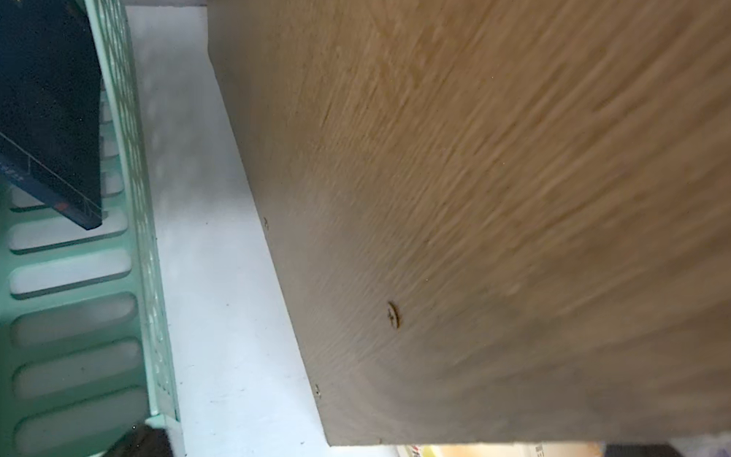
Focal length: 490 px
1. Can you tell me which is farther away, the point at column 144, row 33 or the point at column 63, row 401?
point at column 144, row 33
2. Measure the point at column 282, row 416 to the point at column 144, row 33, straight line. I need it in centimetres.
26.2
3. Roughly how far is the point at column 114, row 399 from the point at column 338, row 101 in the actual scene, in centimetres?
21.4
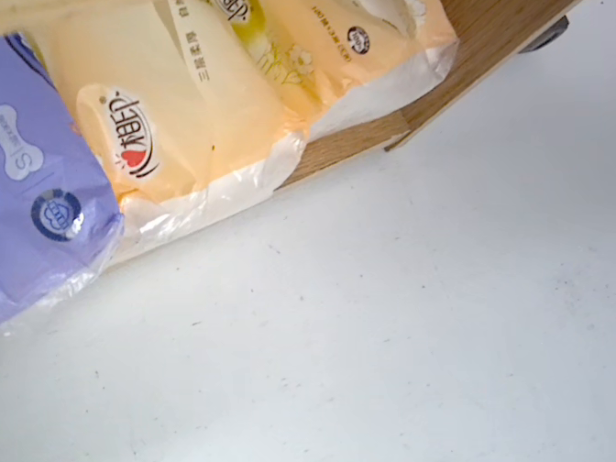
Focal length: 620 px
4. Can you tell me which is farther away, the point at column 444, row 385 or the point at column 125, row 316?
point at column 444, row 385
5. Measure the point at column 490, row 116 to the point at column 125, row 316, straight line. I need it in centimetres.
28.4
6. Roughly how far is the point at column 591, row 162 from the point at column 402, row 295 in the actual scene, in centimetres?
20.6
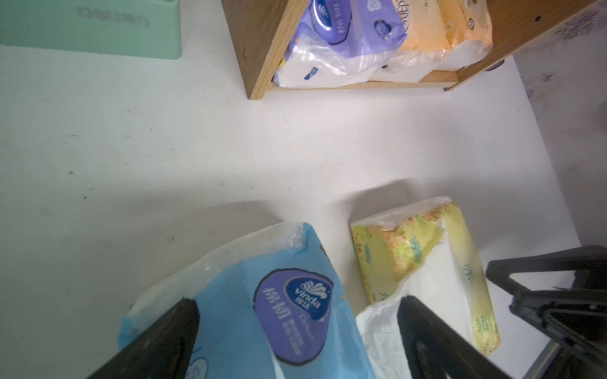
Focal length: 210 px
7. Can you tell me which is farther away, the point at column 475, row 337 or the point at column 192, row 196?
point at column 475, row 337
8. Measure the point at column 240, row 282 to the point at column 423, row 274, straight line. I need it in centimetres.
12.3
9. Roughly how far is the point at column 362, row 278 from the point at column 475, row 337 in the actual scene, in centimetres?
9.3
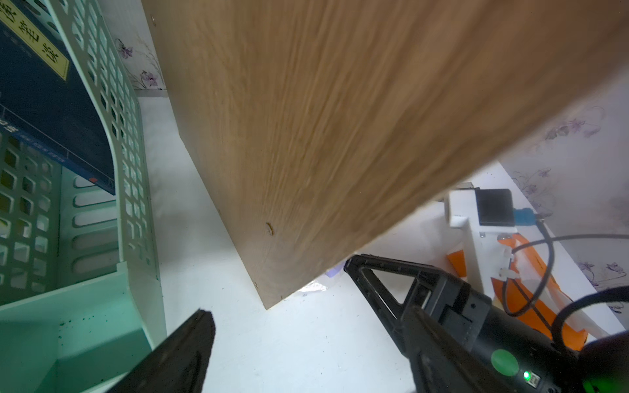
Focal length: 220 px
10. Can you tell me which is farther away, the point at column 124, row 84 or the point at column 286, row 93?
point at column 124, row 84
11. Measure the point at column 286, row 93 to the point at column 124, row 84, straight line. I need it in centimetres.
32.6
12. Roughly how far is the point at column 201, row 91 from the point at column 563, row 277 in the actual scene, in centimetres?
66.4
